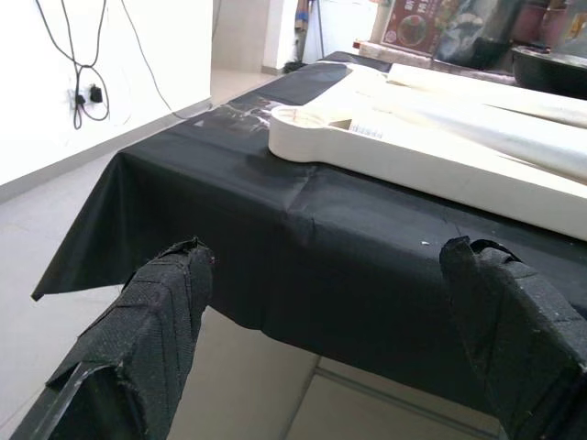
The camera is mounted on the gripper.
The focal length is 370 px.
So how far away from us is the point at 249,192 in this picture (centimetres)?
I'd say 25.6 centimetres.
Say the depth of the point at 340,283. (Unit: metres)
The camera is 0.227 metres from the point at 340,283.
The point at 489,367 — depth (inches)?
Roughly 3.1 inches from the viewpoint.
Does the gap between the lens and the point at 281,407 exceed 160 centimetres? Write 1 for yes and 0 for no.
0
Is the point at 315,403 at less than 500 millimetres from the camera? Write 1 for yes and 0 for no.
0
